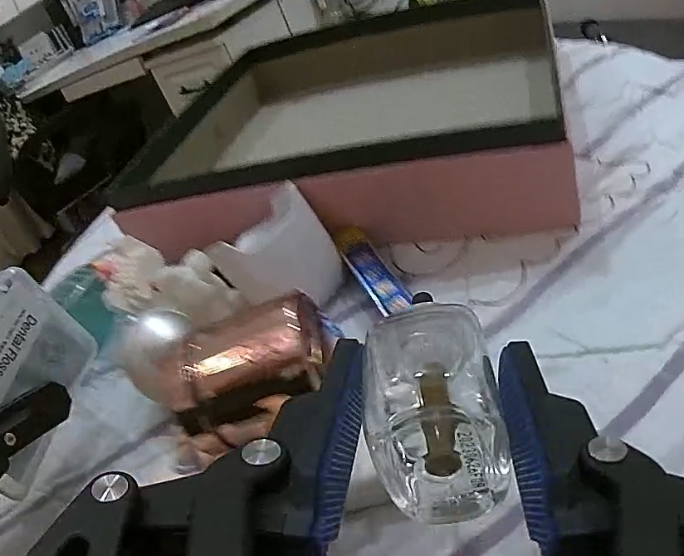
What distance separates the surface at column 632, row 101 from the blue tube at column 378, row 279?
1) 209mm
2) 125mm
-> 1
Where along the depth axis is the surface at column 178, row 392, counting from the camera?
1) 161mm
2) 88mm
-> 1
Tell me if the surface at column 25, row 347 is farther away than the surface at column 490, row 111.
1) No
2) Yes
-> 1
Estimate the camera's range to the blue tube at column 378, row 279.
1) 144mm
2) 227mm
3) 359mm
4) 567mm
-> 2
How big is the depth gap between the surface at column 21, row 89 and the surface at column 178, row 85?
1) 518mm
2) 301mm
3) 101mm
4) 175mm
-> 1
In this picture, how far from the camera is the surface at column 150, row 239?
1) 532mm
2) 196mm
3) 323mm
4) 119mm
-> 3
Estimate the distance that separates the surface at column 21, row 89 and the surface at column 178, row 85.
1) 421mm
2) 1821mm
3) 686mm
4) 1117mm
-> 4
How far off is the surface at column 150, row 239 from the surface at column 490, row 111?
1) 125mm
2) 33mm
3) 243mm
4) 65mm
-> 3
